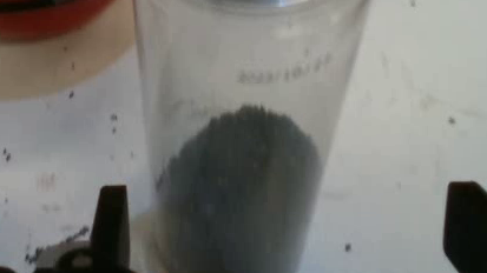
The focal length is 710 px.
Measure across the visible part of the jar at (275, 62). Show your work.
Actual span: about 5.9 cm
Opposite edges: (138, 48), (350, 71)
Span in pixels = sqrt((350 - 138)^2 + (71 - 48)^2) = 213 px
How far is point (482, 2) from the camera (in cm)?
38.7
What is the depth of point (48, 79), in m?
0.374
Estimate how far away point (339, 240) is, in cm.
30.7
